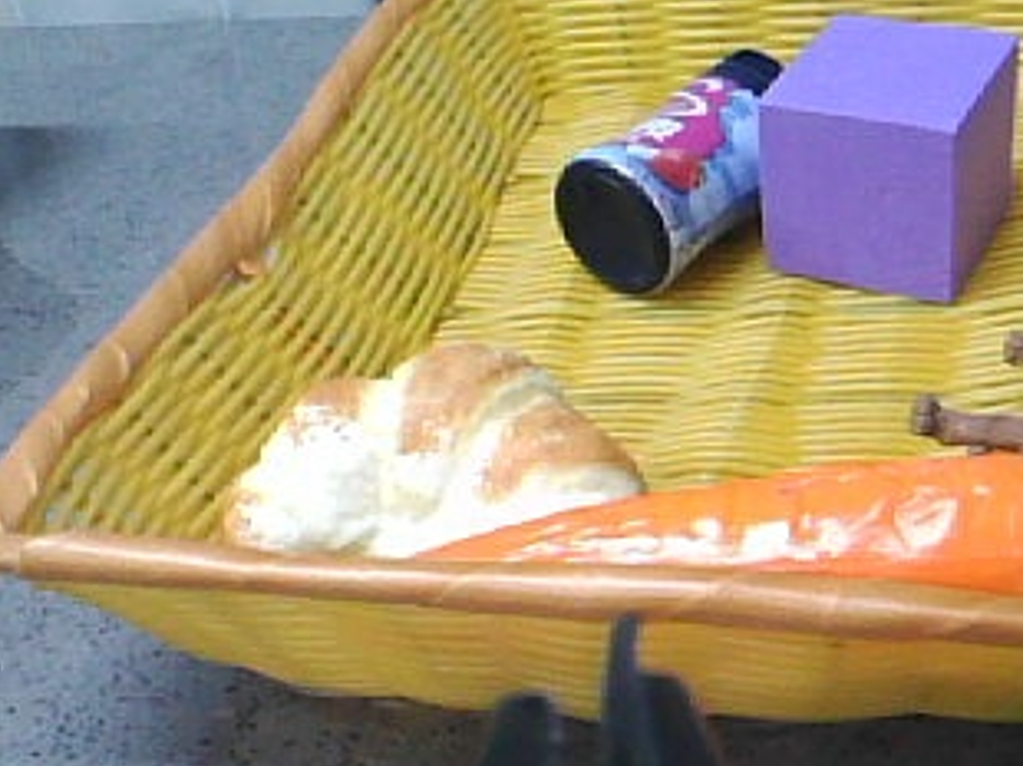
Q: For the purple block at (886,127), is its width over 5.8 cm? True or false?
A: True
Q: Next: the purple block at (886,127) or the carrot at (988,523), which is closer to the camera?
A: The carrot.
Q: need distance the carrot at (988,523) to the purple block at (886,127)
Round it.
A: That's roughly 18 cm.
